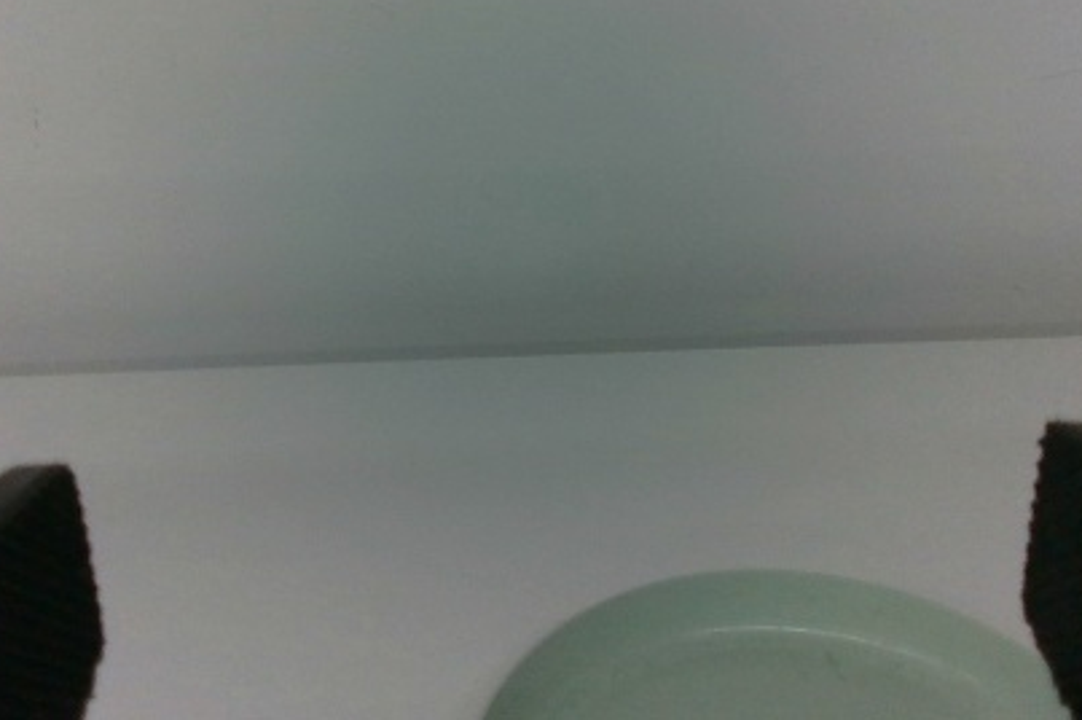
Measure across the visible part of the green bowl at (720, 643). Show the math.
Actual size ≈ 15.7 cm
Edges: (538, 646), (1018, 646)
Apparent size = 1018 - 538 = 480 px
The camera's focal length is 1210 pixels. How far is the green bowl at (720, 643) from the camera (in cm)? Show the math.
Depth = focal length × actual size / apparent size = 1210 × 15.7 / 480 = 39.6 cm
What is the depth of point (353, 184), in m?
0.652
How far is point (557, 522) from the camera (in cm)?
48.3
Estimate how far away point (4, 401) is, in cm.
58.4
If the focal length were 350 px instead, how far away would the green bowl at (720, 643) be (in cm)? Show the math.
Depth = focal length × actual size / apparent size = 350 × 15.7 / 480 = 11.4 cm
